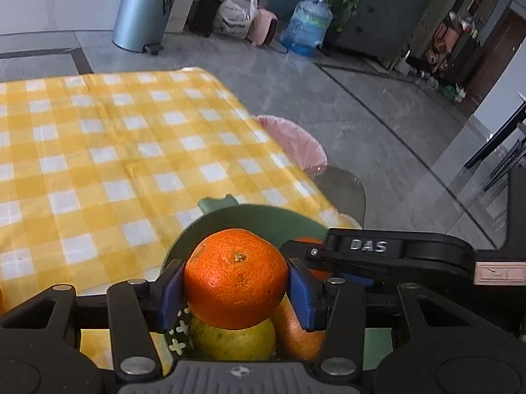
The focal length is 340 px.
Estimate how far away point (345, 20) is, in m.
2.361
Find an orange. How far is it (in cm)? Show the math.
Position in the image: (236, 275)
Opposite edges: (190, 255), (278, 306)
Apparent span = √((278 − 190)² + (306 − 255)²) = 102 px
True span ≈ 4.0 cm
Depth = focal length × true span / apparent span = 340 × 4.0 / 102 = 13.3 cm
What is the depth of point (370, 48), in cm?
281.8
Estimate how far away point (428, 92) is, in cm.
346.8
